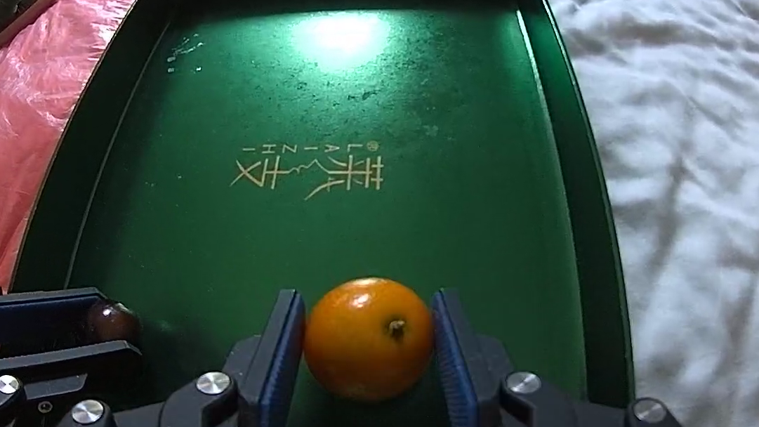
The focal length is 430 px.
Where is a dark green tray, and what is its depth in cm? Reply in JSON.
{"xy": [315, 109], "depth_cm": 19.1}
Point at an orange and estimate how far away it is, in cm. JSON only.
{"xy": [370, 331], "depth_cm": 10.6}
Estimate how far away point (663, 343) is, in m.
0.121
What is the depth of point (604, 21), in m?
0.205
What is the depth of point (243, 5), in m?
0.236
